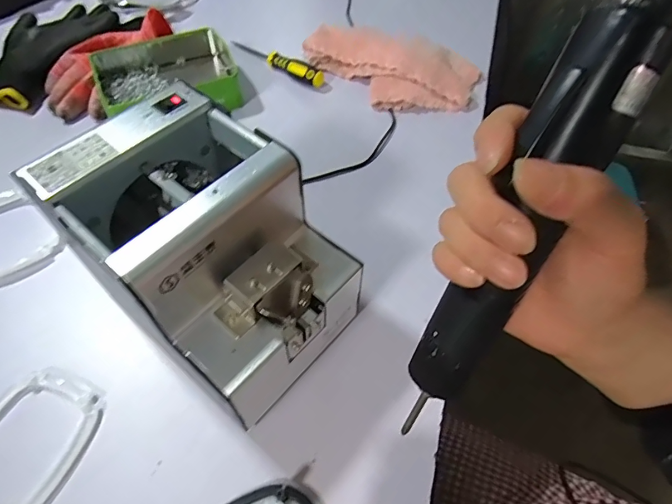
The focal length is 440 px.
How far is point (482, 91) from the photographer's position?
0.55 meters

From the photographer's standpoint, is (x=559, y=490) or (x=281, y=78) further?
(x=281, y=78)

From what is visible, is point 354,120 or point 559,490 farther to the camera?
point 354,120

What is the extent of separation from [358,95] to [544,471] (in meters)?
0.47

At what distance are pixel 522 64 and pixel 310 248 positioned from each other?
1.07 meters

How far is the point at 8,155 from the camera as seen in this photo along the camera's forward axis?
481mm

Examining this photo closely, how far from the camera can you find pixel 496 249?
198 mm

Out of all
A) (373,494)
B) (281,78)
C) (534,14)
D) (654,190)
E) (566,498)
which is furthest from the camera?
(654,190)

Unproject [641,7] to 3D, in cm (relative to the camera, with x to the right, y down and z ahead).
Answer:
(11.7, -9.3, 16.9)

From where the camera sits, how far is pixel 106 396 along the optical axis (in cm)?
33.3

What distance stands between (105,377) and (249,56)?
420 mm

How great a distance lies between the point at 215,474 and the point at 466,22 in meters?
0.73

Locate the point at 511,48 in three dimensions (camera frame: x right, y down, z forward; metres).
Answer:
(0.456, -0.527, 1.150)

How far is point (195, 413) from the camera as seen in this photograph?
324 millimetres

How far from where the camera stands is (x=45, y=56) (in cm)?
53.3

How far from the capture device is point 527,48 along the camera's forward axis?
1.11 m

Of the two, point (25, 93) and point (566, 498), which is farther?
point (25, 93)

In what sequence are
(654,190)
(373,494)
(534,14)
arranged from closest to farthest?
1. (373,494)
2. (534,14)
3. (654,190)

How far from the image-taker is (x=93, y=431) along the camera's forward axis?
0.32 meters

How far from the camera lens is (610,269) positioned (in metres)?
0.20

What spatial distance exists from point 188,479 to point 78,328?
163mm

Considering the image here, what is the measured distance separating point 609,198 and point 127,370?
1.103 feet

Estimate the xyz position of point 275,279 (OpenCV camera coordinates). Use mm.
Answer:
(-37, 17, 274)
